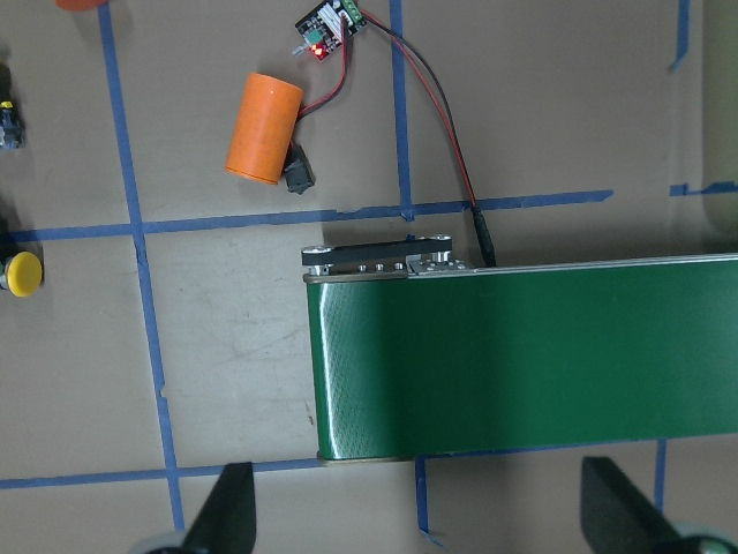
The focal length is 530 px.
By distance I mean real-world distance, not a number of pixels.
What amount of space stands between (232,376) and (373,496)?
0.184 meters

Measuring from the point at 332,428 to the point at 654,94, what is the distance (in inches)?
15.67

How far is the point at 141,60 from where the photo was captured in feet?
1.467

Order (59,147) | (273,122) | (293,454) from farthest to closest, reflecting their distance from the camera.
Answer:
(293,454), (59,147), (273,122)

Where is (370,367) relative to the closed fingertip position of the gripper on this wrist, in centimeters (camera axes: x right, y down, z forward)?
(-1.4, 1.3, 26.7)

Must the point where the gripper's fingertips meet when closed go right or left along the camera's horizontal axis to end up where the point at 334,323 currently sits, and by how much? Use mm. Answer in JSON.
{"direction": "left", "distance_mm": 42}

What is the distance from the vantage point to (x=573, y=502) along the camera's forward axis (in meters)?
0.539

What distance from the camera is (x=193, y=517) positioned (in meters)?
0.530

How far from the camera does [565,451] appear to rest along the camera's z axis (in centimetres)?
52.7

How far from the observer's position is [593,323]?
0.428 metres

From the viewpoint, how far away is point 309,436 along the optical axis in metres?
0.517

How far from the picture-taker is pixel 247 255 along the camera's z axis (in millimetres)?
482

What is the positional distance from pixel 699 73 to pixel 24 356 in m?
0.655

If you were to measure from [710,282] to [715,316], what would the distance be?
30 millimetres

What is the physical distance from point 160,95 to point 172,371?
246 mm

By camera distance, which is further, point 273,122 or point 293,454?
point 293,454

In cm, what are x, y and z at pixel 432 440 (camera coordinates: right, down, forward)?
(5.0, 13.3, 44.0)

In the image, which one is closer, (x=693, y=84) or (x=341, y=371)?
(x=341, y=371)

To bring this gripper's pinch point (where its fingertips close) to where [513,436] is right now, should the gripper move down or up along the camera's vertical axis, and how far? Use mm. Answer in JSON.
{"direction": "down", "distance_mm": 73}

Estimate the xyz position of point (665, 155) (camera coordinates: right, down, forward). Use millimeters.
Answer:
(262, -110, 476)

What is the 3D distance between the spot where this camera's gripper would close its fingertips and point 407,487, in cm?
40.0

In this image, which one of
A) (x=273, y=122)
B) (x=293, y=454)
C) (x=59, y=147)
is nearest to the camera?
(x=273, y=122)

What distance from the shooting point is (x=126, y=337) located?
19.39 inches

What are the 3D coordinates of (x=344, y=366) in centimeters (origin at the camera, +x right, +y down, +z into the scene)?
(-2.2, 7.0, 42.7)

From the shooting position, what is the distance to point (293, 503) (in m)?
0.530

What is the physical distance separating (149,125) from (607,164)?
0.401 metres
